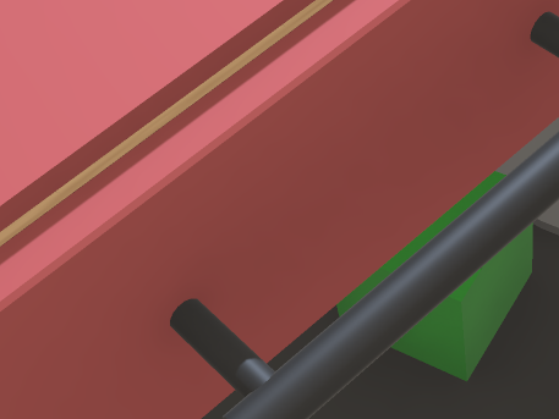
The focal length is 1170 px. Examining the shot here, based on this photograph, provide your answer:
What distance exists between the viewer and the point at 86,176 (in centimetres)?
31.5

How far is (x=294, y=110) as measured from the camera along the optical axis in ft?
0.738

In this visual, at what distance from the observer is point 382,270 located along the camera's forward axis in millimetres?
329

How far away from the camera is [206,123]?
0.218 metres

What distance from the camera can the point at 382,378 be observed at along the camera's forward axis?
1.174 feet

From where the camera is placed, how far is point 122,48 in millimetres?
223
